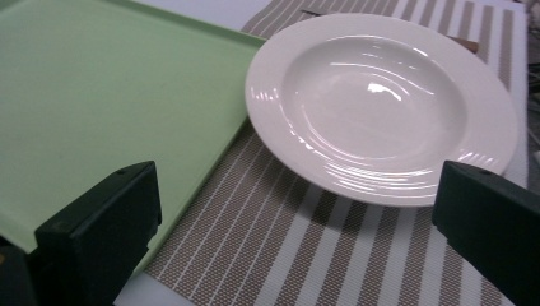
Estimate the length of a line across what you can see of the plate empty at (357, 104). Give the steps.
Physical size ≈ 21.0 cm
Edge pixels: (246, 76), (515, 144)
Size in pixels = √((515 − 246)² + (144 − 76)²) = 277 px
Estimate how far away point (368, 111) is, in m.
0.25
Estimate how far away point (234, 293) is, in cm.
17.6
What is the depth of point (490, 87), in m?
0.23
